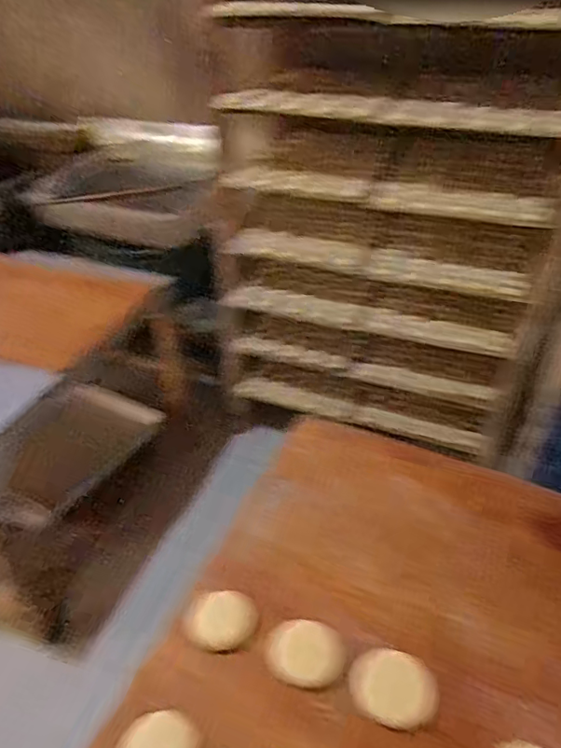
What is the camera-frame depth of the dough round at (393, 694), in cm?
49.7
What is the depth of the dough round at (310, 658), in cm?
52.3
